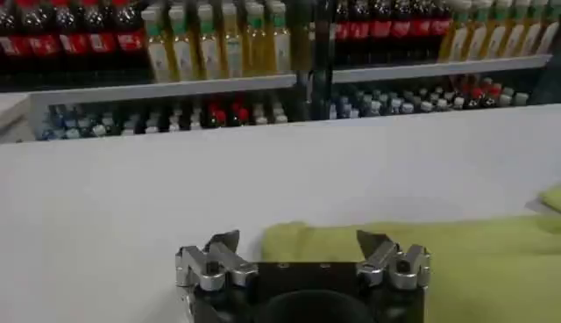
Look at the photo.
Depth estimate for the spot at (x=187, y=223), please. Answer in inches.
11.1 in
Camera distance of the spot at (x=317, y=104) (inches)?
35.2 in
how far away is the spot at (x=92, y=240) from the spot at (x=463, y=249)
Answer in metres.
0.334 m
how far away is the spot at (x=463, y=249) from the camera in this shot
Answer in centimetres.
25.4 cm
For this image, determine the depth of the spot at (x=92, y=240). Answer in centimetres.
26.2 cm
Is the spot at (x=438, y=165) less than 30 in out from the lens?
yes
